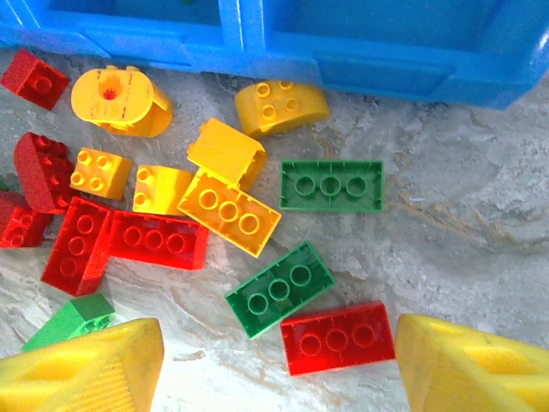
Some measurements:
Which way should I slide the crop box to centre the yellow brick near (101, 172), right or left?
left
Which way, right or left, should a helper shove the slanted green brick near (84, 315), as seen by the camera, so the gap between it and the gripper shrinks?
right
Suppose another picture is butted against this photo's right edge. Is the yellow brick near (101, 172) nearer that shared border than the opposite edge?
no
